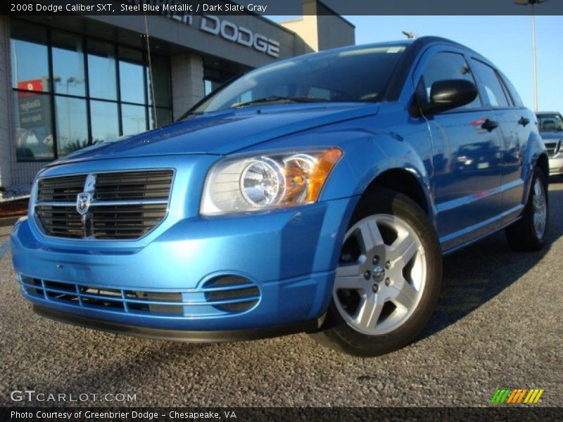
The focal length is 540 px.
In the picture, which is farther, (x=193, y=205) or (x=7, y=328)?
(x=7, y=328)

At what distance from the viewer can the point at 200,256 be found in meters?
2.03

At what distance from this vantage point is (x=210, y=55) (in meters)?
17.0

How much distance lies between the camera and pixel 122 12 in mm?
13523

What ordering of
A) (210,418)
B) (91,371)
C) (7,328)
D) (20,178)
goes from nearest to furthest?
(210,418), (91,371), (7,328), (20,178)

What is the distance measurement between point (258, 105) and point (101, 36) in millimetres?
12770

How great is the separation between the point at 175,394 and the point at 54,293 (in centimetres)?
73

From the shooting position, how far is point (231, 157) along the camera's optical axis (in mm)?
2195

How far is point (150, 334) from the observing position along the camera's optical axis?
84.9 inches

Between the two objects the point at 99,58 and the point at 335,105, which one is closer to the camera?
the point at 335,105

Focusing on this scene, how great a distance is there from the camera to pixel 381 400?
2.12m

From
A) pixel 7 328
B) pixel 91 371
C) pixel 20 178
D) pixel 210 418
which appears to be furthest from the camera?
pixel 20 178

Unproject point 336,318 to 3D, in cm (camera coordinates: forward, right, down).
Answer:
(231, 23, 46)

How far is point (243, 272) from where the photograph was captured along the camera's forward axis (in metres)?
2.05

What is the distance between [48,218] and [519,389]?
2.23m

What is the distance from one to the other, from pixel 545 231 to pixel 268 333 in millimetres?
3944

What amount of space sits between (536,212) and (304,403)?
3.61 meters

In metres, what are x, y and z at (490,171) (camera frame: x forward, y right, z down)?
(3.71, 1.43, -0.27)

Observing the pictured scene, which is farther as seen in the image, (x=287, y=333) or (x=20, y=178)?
(x=20, y=178)

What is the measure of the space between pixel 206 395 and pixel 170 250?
65cm

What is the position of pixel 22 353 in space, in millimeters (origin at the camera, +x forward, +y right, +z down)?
(2799, -1341, 739)

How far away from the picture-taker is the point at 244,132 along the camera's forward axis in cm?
237

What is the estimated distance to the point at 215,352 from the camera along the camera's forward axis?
2.70 meters
